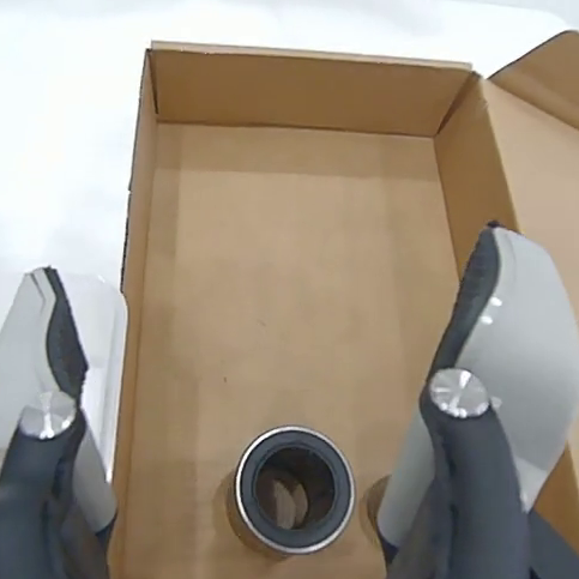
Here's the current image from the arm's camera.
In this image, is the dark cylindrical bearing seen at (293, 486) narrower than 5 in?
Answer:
Yes
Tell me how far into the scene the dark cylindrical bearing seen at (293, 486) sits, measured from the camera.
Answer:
Approx. 0.275 m
